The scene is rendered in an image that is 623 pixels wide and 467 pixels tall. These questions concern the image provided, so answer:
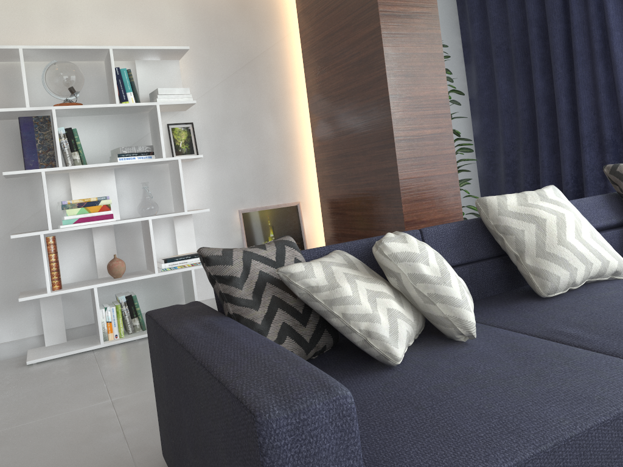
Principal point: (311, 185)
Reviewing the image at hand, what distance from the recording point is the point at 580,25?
380 cm

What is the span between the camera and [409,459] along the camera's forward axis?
99 cm

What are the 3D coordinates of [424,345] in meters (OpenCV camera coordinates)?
(0.33, 0.47, 1.57)

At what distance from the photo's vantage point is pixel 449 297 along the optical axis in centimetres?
159

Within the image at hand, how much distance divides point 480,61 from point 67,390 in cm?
393

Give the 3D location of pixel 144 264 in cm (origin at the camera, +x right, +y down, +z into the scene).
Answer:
(-113, 54, 363)

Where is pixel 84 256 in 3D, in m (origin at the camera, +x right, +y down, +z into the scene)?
(-1.47, 0.46, 3.47)

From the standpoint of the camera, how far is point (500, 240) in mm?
2078

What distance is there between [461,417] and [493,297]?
1079 mm

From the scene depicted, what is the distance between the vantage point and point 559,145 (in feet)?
13.5

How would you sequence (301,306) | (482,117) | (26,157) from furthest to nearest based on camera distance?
(482,117) > (26,157) > (301,306)

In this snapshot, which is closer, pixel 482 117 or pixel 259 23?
pixel 259 23

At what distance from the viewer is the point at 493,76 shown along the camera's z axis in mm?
4608

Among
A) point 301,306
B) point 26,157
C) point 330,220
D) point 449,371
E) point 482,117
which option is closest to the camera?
point 449,371

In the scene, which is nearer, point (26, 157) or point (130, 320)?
point (26, 157)

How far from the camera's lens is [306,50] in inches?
159

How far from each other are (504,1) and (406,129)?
6.38 feet

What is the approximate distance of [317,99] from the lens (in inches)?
156

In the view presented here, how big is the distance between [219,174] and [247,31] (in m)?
1.11

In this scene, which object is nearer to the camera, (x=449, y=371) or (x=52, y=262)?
(x=449, y=371)

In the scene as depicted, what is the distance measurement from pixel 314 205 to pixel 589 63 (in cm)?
223

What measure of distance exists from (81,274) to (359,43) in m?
2.31

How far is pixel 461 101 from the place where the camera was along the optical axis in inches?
189
